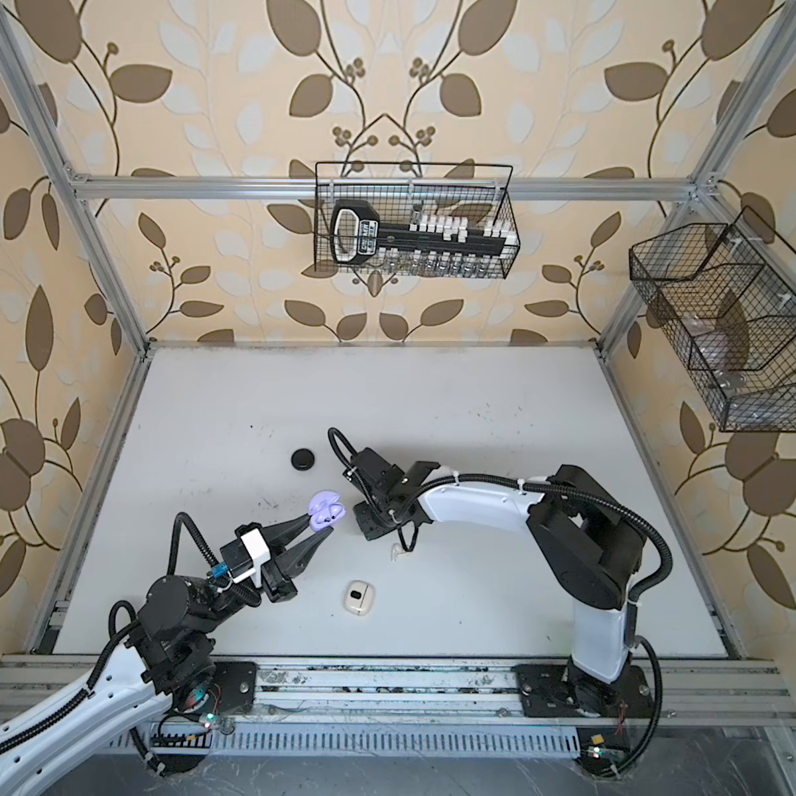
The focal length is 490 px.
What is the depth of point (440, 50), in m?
0.78
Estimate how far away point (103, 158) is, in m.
0.91
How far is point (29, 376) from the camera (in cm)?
86.1
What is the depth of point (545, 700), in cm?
73.3
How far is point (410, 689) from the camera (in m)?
0.76
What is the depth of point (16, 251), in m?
0.82
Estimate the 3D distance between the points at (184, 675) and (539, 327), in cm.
106.0
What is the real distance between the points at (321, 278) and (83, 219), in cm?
49.9
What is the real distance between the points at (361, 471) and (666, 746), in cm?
58.5
